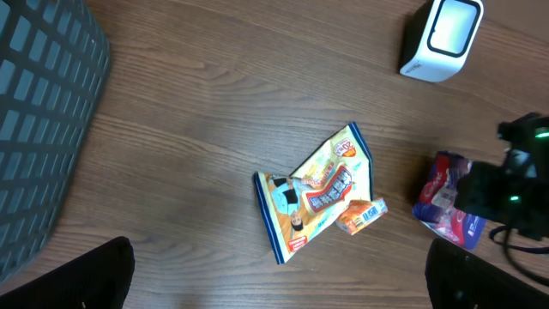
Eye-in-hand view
Query: Range to the yellow packet located at column 304, row 198? Report lengths in centimetres.
Result: 42.0
Query: teleop check: sideways distance from claw to the yellow packet located at column 304, row 198? Report lengths in centimetres. Positive means right.
Result: +4.2
